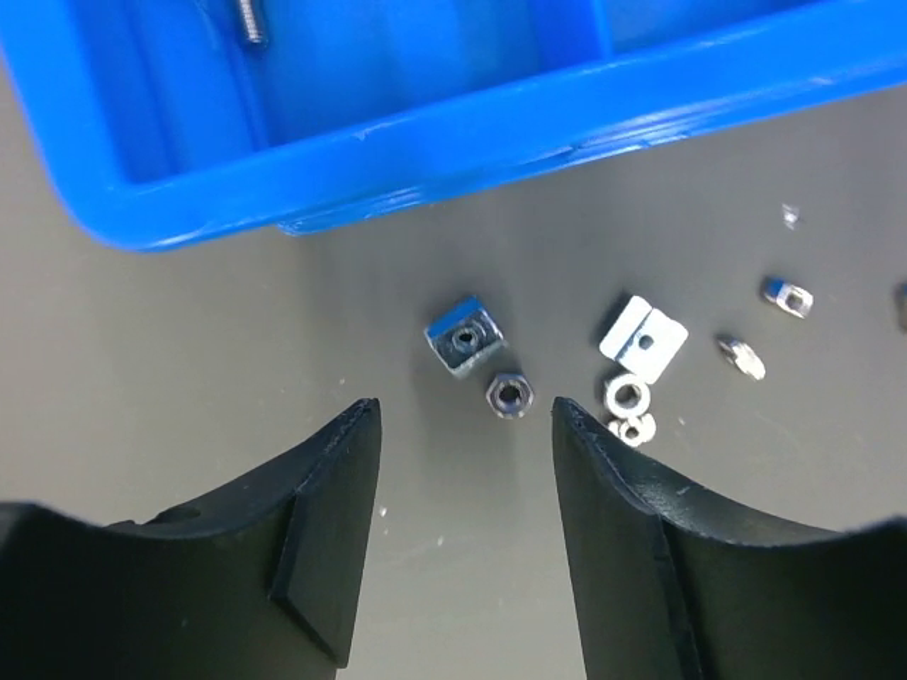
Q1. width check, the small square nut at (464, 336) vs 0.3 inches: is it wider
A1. yes

